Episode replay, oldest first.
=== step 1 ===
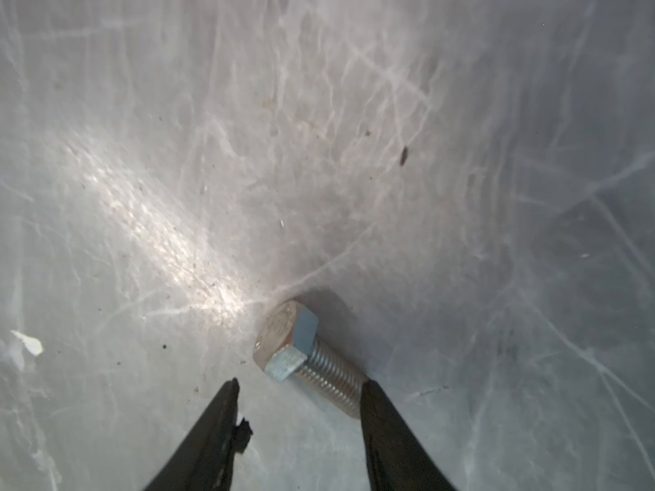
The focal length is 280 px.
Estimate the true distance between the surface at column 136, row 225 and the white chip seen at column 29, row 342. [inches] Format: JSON {"answer_in": 2.8}
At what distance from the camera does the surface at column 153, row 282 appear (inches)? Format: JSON {"answer_in": 4.0}
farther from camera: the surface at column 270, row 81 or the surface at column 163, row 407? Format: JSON {"answer": "surface at column 163, row 407"}
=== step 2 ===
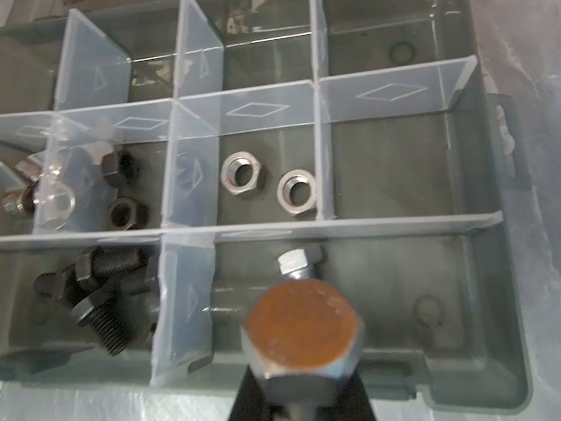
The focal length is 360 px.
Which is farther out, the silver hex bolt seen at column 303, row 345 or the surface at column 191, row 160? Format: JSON {"answer": "surface at column 191, row 160"}
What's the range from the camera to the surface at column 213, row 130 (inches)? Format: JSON {"answer_in": 8.6}
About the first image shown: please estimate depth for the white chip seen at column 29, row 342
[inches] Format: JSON {"answer_in": 4.1}
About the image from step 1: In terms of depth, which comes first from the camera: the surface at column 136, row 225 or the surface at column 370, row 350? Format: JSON {"answer": "surface at column 136, row 225"}
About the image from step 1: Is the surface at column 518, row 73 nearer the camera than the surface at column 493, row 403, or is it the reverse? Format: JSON {"answer": "surface at column 518, row 73"}
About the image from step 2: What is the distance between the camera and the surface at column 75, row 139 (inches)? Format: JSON {"answer_in": 8.3}
